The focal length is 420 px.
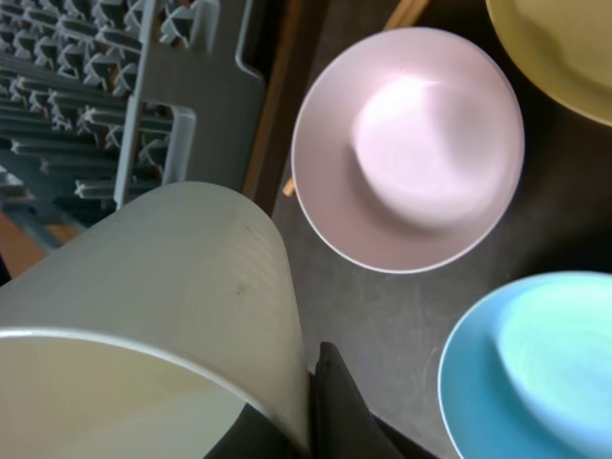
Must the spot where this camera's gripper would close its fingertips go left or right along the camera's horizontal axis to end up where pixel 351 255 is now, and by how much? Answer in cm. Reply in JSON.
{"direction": "right", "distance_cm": 2.6}

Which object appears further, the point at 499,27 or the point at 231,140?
the point at 231,140

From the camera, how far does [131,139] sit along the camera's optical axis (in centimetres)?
23.8

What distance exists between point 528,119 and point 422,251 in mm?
87

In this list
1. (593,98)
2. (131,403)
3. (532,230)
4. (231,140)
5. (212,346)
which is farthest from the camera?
(231,140)

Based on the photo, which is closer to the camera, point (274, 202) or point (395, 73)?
point (395, 73)

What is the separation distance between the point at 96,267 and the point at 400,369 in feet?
0.742

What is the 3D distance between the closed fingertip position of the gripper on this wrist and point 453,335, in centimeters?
12.3

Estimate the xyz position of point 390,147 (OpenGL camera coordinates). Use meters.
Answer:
(0.051, 0.050, -0.252)

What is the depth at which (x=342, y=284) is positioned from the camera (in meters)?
0.281

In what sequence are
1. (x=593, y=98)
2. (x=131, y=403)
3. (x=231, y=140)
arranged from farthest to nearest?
1. (x=231, y=140)
2. (x=593, y=98)
3. (x=131, y=403)

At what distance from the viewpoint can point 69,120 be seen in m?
0.426

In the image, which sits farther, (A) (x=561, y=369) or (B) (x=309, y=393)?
(A) (x=561, y=369)

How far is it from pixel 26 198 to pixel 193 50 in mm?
245

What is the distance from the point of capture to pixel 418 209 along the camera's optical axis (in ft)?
0.806

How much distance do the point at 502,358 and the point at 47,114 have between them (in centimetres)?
49.6

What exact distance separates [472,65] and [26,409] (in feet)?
0.691

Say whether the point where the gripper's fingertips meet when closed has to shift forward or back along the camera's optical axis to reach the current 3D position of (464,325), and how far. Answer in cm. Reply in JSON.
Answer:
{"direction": "forward", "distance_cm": 10.0}

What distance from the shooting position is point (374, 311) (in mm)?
270

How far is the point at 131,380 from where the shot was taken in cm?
11.5

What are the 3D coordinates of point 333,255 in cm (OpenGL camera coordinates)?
(1.9, -1.8, -28.3)

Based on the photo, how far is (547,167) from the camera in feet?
0.688

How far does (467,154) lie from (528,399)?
136 mm

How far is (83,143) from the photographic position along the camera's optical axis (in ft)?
1.365

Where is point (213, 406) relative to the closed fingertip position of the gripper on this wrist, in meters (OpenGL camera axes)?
(-0.025, -0.015, -0.020)

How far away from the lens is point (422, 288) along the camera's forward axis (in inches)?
9.86

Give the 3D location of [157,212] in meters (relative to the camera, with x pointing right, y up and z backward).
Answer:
(-0.039, 0.005, -0.108)
